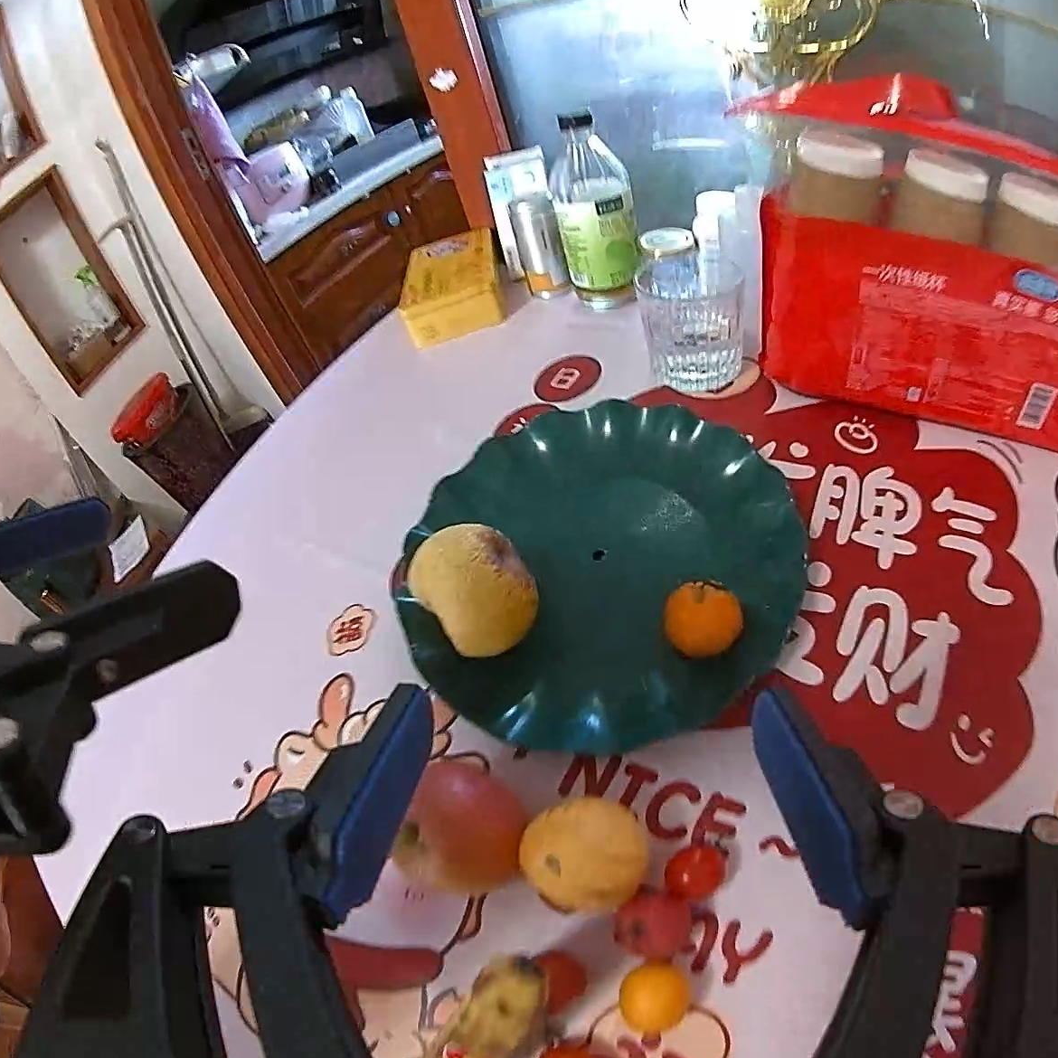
Question: A slot cut to match the width of the dark green scalloped plate near [618, 500] is used for the small red tomato near [698, 867]. Is the slot too narrow or too wide for it?
Answer: too wide

Question: If the small red tomato near [698, 867] slid sideways at a constant speed, which way, right or left, would get it out of the photo sooner?
Answer: right

